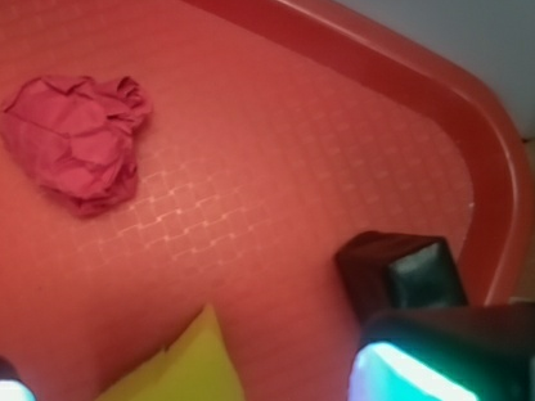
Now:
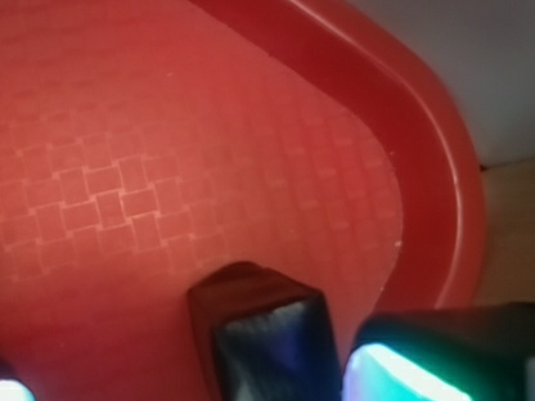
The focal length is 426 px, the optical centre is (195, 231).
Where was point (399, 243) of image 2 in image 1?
[472, 204]
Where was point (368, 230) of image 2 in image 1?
[448, 199]
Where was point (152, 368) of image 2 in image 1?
[315, 313]
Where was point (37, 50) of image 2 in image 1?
[208, 107]
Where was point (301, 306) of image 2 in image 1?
[435, 246]
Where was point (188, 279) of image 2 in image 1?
[330, 249]
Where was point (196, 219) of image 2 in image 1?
[330, 207]
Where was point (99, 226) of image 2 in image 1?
[267, 221]
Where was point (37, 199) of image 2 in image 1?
[224, 208]
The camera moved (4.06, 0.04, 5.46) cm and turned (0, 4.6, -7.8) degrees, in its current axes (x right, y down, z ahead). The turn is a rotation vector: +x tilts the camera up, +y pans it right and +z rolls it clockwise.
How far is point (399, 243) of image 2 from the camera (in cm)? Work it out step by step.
In image 1: (472, 204)
Lens distortion: too large to triangulate
Estimated depth ≈ 12.9 cm
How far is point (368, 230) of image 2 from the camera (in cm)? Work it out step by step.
In image 1: (448, 199)
Lens distortion: too large to triangulate
Estimated depth ≈ 12.8 cm
